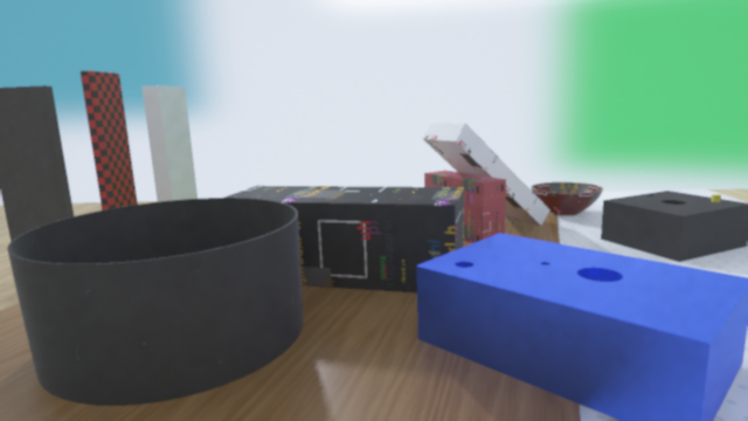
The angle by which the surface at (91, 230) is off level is 89°.
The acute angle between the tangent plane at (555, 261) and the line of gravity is 90°.
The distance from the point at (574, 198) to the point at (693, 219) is 15.7 cm.
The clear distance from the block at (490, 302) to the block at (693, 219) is 17.3 cm.
